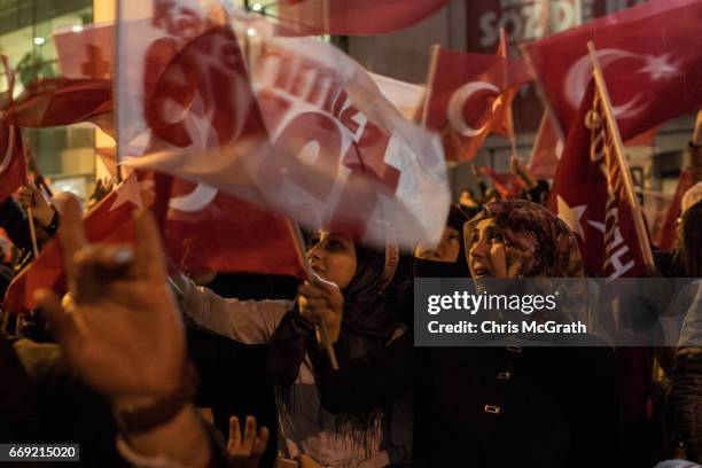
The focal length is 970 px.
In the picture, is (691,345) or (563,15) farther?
(563,15)

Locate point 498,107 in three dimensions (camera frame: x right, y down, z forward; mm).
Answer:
(924, -795, 6098)

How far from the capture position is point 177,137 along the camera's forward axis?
2791 mm

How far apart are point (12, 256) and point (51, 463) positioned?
5017mm

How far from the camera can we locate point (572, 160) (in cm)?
430

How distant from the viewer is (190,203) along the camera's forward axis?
9.43 feet

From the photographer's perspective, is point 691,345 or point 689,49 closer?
point 691,345

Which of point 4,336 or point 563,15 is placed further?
point 563,15

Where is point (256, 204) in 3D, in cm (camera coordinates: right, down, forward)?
(-27, -8, 276)

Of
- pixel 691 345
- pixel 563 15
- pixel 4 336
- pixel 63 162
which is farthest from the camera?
pixel 563 15

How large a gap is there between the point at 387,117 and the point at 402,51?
39.0 ft

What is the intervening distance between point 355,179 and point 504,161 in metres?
14.1

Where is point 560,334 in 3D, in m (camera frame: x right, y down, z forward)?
(0.53, 0.26, 2.48)

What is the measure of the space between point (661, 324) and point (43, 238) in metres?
2.37

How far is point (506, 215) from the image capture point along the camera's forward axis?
8.32 ft

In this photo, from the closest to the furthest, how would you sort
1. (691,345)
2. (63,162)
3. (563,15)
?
(691,345) → (63,162) → (563,15)

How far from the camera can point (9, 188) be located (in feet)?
12.2

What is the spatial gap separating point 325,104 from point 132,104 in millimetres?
863

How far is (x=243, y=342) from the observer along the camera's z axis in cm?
294

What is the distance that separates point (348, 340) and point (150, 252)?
54.5 inches

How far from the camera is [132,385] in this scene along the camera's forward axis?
1.22m

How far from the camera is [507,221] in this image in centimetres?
252

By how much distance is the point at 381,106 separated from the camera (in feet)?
13.5
